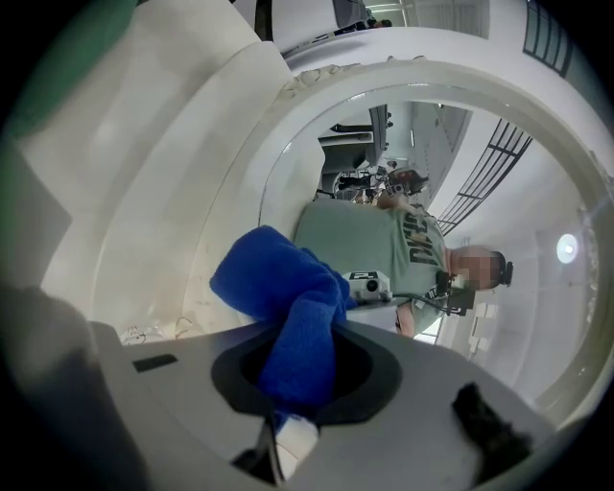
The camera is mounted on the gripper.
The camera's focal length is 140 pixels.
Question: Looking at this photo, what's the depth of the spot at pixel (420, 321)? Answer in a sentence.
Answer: The spot at pixel (420, 321) is at a depth of 38.7 centimeters.

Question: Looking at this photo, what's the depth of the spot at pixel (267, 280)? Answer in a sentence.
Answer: The spot at pixel (267, 280) is at a depth of 10.5 centimeters.

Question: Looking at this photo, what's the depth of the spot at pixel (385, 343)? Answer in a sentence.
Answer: The spot at pixel (385, 343) is at a depth of 6.2 centimeters.

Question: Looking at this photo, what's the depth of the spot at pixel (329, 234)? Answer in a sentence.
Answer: The spot at pixel (329, 234) is at a depth of 53.3 centimeters.

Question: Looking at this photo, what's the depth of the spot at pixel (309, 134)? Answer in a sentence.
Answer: The spot at pixel (309, 134) is at a depth of 19.8 centimeters.

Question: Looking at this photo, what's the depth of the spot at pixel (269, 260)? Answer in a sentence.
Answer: The spot at pixel (269, 260) is at a depth of 10.7 centimeters.

